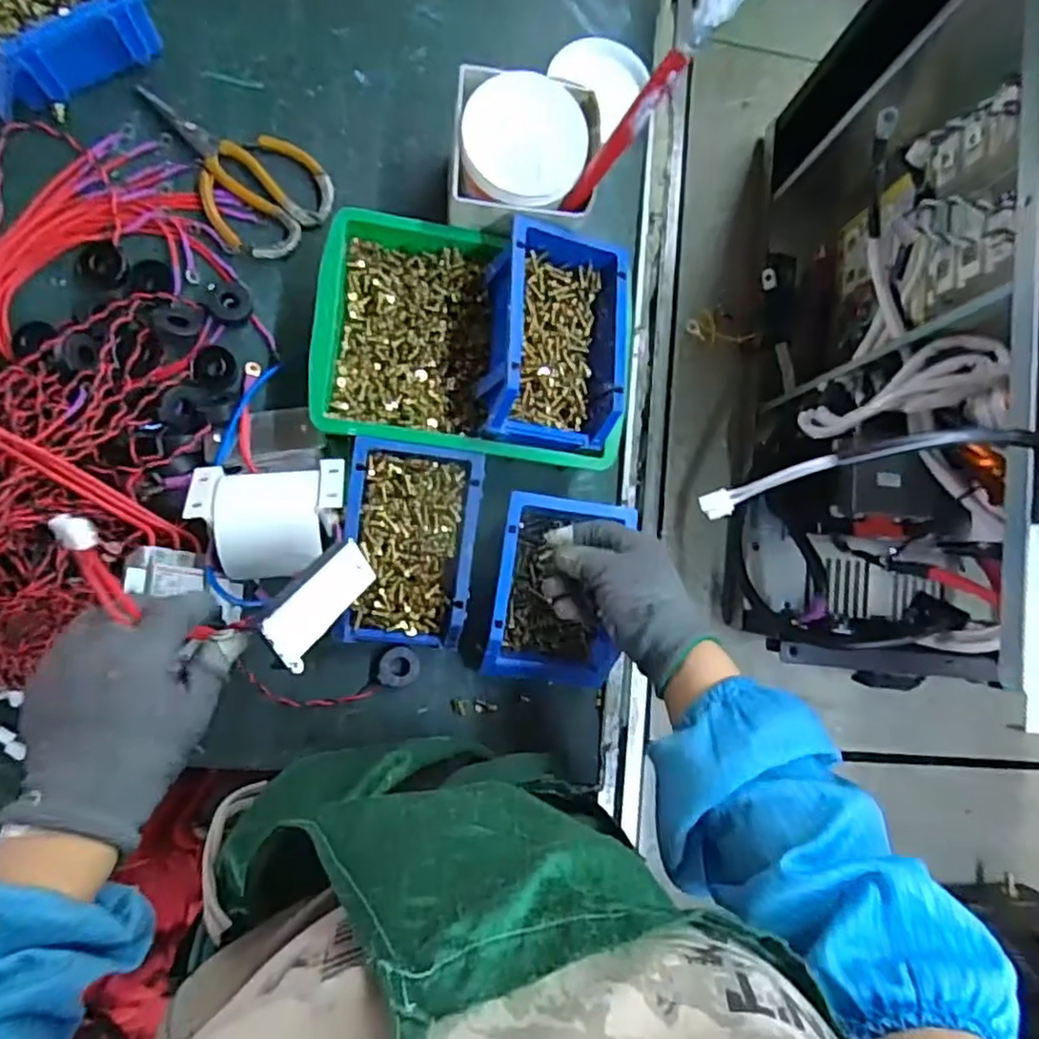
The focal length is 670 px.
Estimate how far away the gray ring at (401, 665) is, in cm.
57.7
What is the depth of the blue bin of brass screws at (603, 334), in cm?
53.3
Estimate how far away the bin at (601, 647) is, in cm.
57.1
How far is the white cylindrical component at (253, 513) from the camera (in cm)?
51.7
